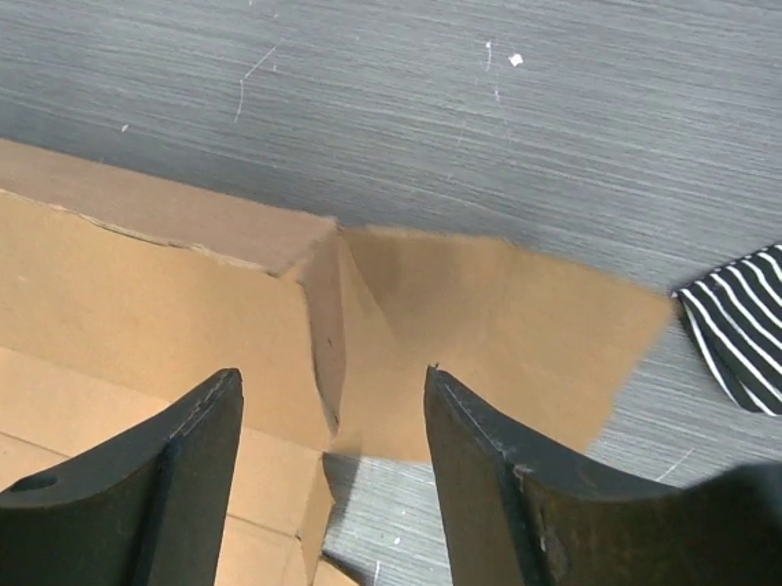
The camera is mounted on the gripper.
With respect to the gripper tips, the lateral displacement of the striped cloth near [732, 307] is 8.8 in right.
Only counting the approach direction, the striped cloth near [732, 307] is forward of the fingertip plane by 4.4 in.
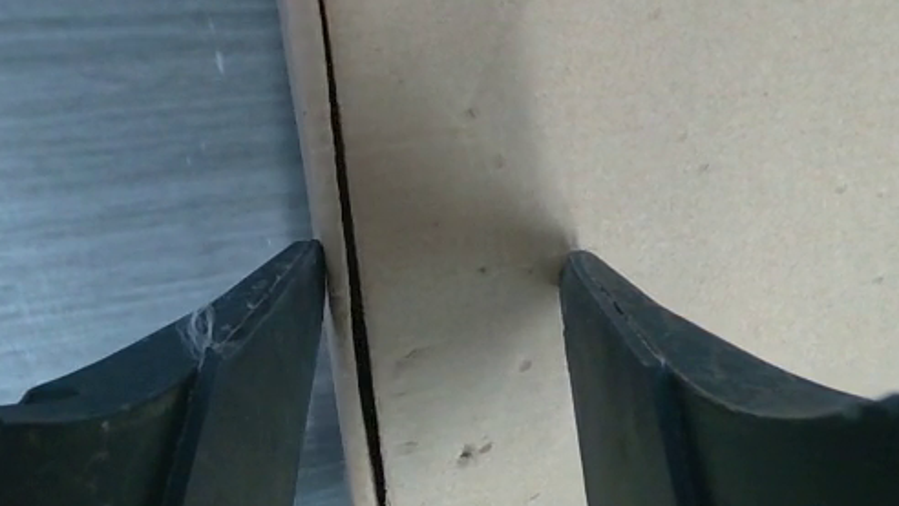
With respect to the gripper tips, the lateral displacement of the paper box near [671, 8] is 1.9 in right.
Only counting the approach direction, the paper box near [671, 8] is forward of the fingertip plane by 1.5 in.
